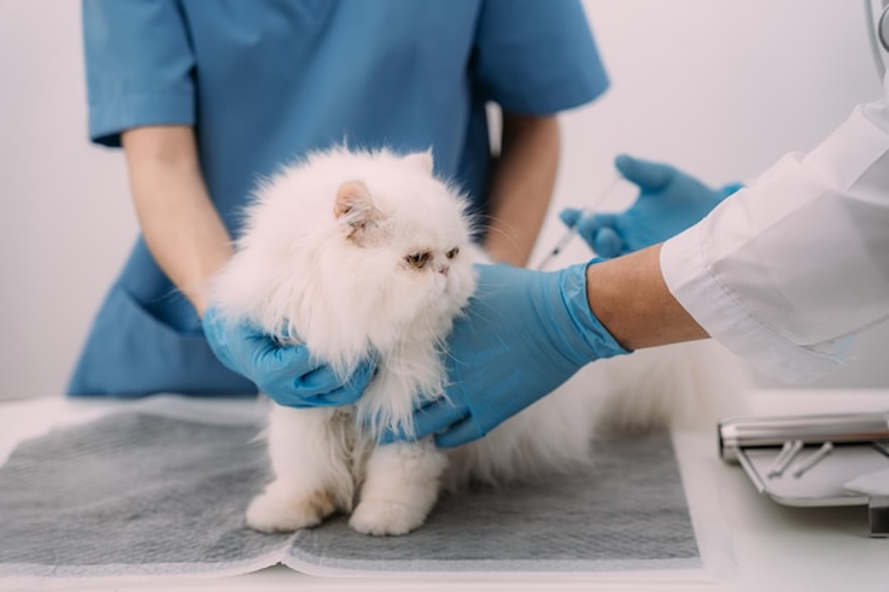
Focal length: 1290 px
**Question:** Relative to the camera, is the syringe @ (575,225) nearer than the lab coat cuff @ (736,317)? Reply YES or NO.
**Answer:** NO

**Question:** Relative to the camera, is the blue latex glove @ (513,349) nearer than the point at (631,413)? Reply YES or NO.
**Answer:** YES

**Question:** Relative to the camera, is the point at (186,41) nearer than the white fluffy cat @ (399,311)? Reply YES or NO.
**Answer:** NO

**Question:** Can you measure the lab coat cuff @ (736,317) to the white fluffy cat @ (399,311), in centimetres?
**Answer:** The white fluffy cat @ (399,311) lies at a distance from the lab coat cuff @ (736,317) of about 22.8 centimetres.

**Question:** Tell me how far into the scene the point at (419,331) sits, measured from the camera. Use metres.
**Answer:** Relative to the camera, the point at (419,331) sits at a depth of 0.935 metres.

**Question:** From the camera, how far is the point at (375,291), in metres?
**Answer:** The distance from the camera to the point at (375,291) is 0.889 metres.

